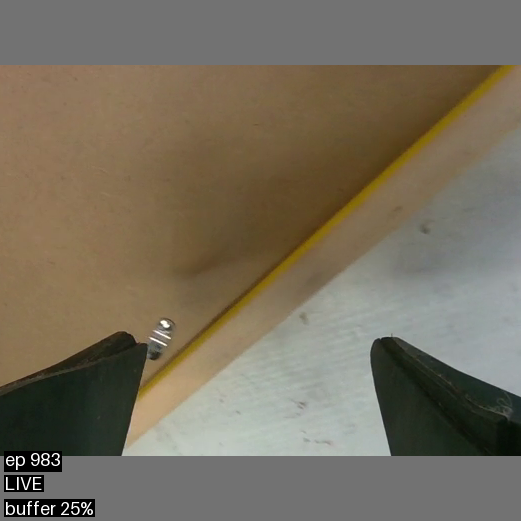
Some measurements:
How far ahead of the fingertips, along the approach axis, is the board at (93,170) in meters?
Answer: 0.05 meters forward.
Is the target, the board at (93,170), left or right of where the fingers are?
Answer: From what I can see, left.
